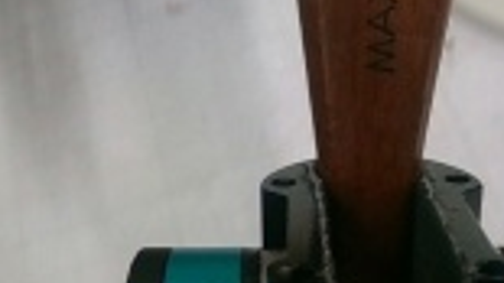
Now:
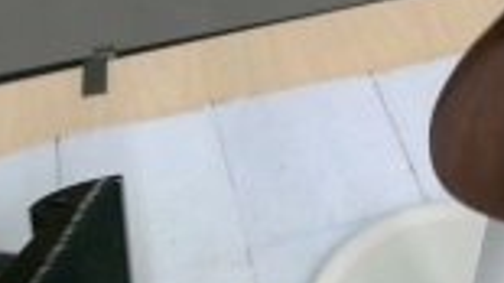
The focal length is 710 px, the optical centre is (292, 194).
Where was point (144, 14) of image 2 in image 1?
out of view
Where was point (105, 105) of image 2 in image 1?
out of view
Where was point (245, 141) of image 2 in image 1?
out of view
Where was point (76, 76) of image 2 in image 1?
out of view
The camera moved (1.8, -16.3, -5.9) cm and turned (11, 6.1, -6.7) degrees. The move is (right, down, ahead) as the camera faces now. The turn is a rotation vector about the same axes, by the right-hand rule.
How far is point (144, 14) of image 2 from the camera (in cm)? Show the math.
Same point in image 1: out of view, so can't triangulate
Depth by eye ≈ 155.7 cm
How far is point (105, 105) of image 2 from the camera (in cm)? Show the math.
Same point in image 1: out of view, so can't triangulate
Depth by eye ≈ 57.9 cm
